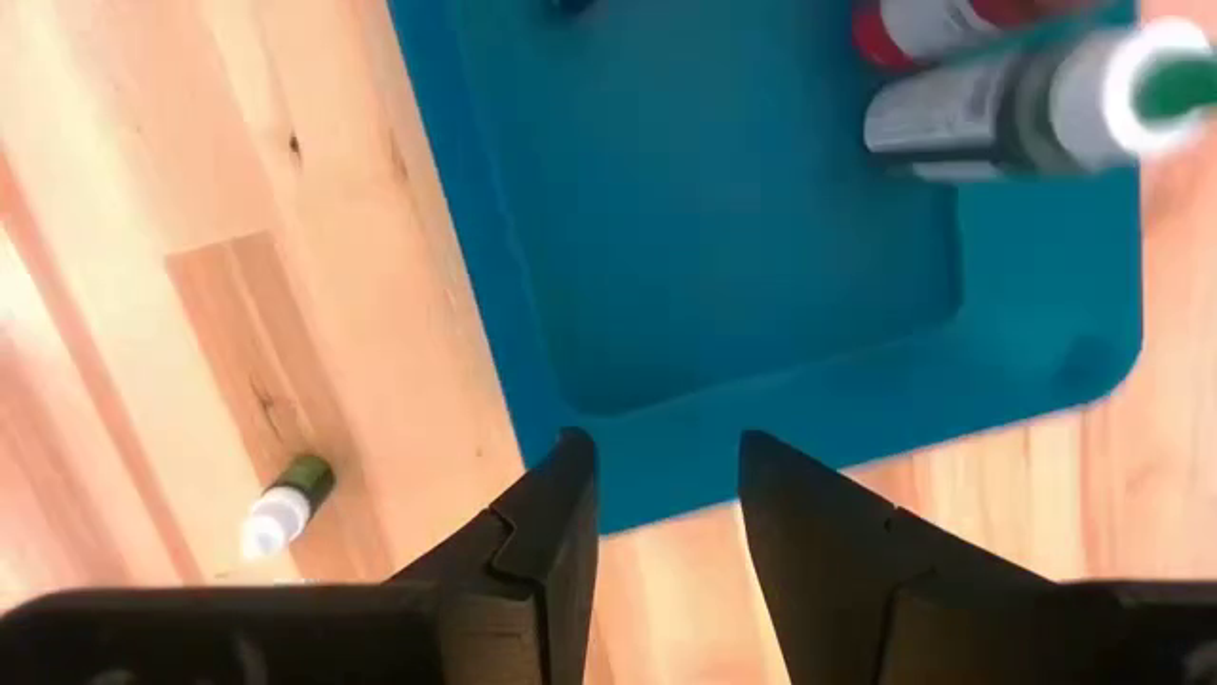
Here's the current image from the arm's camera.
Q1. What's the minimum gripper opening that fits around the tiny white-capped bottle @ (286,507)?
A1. Roughly 18 millimetres

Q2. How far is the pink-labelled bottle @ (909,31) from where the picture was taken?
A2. Roughly 183 millimetres

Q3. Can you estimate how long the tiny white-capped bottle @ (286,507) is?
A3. Roughly 43 millimetres

